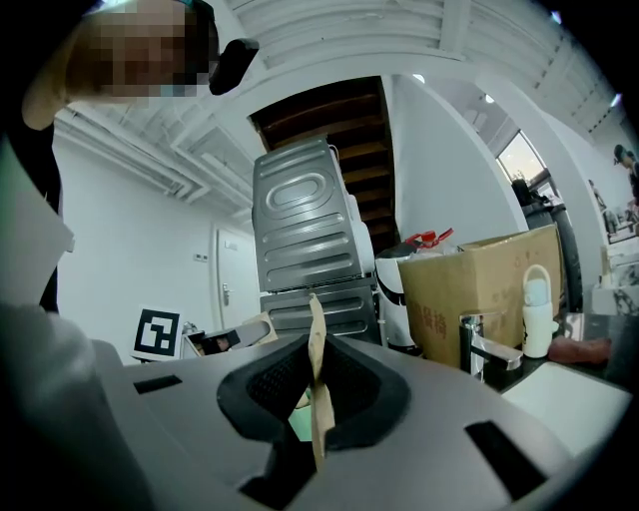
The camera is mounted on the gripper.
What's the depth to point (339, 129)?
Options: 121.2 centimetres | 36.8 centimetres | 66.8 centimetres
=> 121.2 centimetres
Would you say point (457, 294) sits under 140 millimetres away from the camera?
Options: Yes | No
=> No
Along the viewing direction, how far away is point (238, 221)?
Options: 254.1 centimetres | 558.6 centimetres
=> 254.1 centimetres
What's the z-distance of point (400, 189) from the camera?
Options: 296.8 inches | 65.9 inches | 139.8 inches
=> 65.9 inches
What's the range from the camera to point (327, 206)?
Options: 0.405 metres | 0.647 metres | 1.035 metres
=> 0.647 metres
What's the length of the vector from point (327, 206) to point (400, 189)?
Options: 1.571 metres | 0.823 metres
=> 1.571 metres
